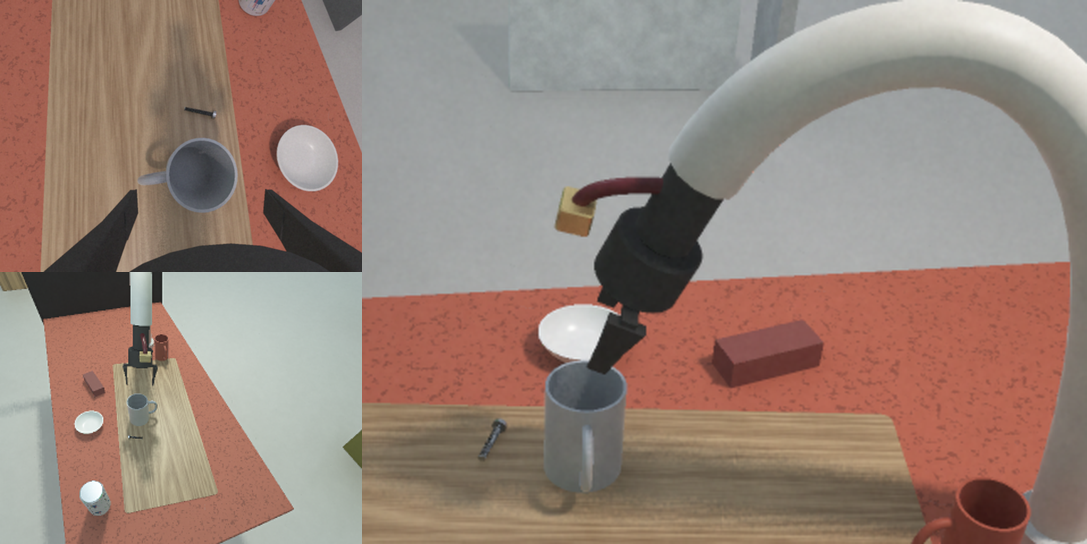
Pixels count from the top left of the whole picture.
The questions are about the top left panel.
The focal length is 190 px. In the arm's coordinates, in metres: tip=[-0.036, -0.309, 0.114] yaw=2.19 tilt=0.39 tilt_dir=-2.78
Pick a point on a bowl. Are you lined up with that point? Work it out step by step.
Bowl: at (307, 158)
Spot straight below the gripper: (180, 177)
Error right in the picture ≈ 0.222 m
Error up in the picture ≈ 0.029 m
Picture right, in the arm's axes = (cos(yaw), sin(yaw)) = (cos(2.19), sin(2.19)) = (-0.580, 0.814)
Picture up, in the arm's axes = (-sin(yaw), cos(yaw)) = (-0.814, -0.580)
Move = error right · picture right + error up · picture up = 0.222 · (-0.580, 0.814) + 0.029 · (-0.814, -0.580) = (-0.152, 0.164) m
New position = tip + move = (-0.036, -0.309) + (-0.152, 0.164) = (-0.188, -0.145) m
Length of the move = √((-0.152)² + 0.164²) = 0.224 m
Lined up (within 0.02 m)? 0.224 ≥ 0.02, so no
